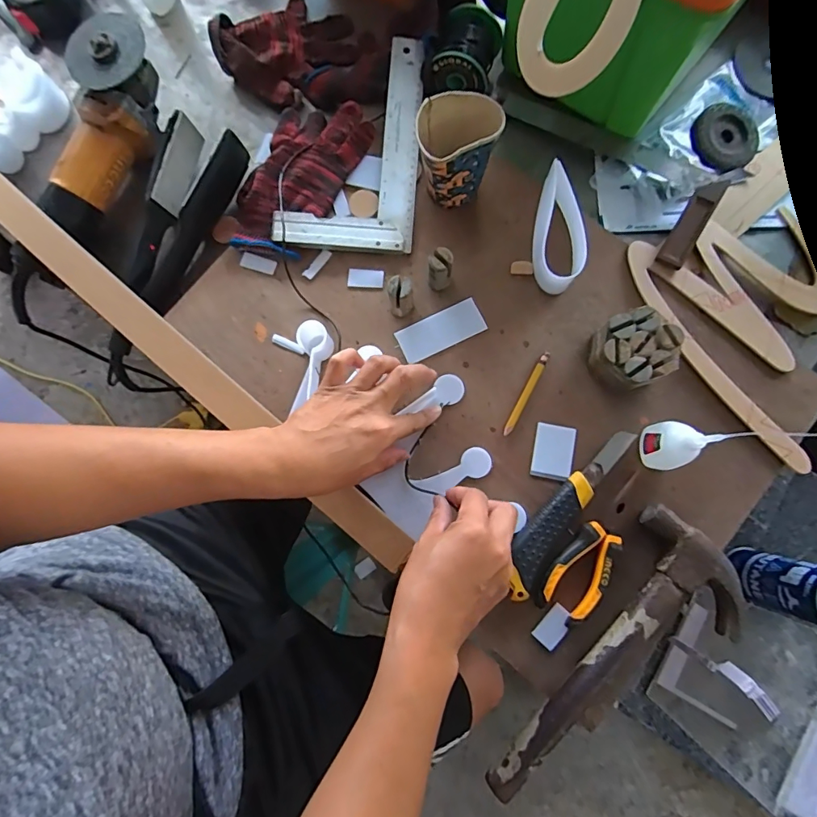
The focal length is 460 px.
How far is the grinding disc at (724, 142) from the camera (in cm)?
53.0
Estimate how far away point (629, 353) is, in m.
0.433
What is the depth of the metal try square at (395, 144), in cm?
52.9
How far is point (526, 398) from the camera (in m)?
0.475
